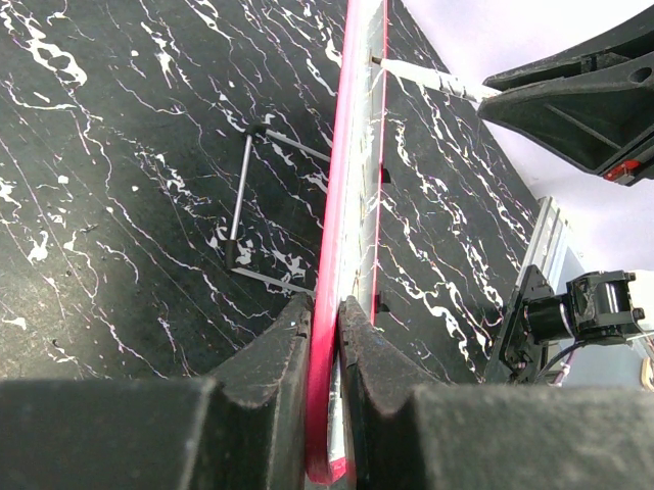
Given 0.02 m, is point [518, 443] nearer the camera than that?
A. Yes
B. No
B.
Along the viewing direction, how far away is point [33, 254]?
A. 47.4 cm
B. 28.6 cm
B.
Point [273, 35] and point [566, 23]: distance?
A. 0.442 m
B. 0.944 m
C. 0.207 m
A.
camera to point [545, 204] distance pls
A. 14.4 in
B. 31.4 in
B.
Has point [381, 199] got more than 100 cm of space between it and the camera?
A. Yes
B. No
B.
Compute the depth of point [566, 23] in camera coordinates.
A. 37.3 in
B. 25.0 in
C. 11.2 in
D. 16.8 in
B.
